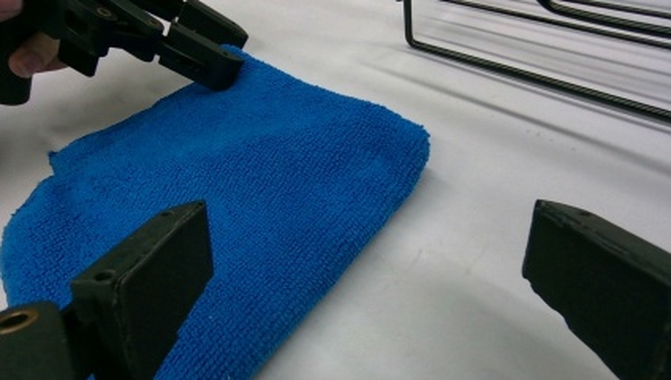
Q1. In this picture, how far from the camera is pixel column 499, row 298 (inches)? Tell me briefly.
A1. 4.8 inches.

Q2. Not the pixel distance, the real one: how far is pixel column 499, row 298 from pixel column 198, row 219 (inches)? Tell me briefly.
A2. approx 4.1 inches

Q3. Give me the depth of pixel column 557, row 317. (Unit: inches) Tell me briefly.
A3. 4.5 inches or so.

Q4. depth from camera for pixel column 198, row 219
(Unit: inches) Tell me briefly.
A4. Maybe 3.2 inches.

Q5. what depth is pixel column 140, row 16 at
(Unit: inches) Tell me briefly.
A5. Its depth is about 6.4 inches.

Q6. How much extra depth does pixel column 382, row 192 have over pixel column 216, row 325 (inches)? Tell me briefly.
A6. My estimate is 1.6 inches.

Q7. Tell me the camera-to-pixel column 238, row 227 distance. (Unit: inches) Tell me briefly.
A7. That's 5.6 inches.

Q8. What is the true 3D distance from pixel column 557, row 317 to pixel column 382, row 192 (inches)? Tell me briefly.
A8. I get 2.9 inches.

